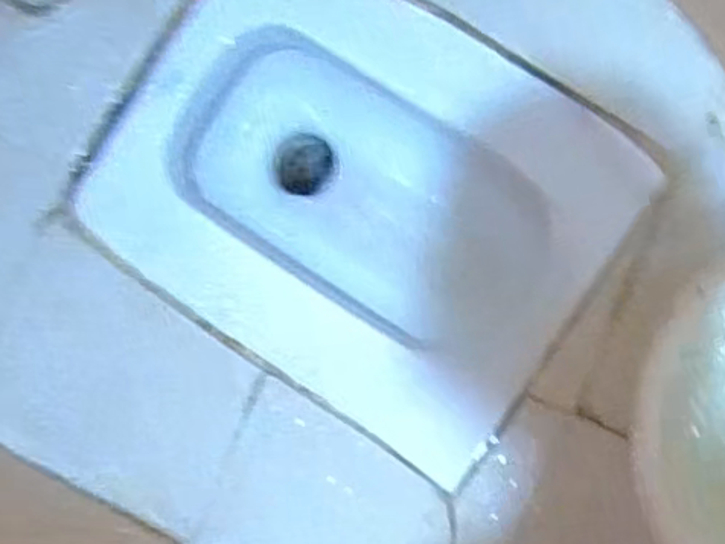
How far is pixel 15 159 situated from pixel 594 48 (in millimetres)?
592

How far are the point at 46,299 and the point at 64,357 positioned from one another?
63 mm

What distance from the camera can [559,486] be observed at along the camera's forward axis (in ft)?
2.649

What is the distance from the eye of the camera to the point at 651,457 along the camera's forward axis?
79.2 centimetres

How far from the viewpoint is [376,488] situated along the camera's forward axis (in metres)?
0.843

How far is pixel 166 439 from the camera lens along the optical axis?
0.908m

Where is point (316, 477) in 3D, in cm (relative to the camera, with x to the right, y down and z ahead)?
(-4.5, 20.2, 85.6)

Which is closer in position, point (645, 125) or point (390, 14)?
point (645, 125)

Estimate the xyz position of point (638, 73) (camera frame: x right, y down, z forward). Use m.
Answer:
(0.263, -0.188, 0.831)

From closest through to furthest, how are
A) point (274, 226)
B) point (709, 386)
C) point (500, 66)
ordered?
point (709, 386)
point (500, 66)
point (274, 226)

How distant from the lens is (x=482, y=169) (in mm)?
886

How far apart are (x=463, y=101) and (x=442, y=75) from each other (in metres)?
0.034

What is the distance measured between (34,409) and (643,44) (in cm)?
70.8

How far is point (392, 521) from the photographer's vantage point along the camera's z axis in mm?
840

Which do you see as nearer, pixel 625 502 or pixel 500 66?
pixel 625 502

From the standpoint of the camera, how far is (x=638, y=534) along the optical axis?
78.6 cm

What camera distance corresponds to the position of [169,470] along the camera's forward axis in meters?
0.900

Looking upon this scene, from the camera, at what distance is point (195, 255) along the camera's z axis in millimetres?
923

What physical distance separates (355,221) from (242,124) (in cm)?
16.3

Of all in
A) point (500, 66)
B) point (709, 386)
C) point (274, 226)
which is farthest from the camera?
point (274, 226)

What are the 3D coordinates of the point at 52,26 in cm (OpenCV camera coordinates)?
(-30.4, -24.0, 94.7)

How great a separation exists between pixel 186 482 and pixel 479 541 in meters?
0.302

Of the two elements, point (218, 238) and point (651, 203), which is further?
point (218, 238)
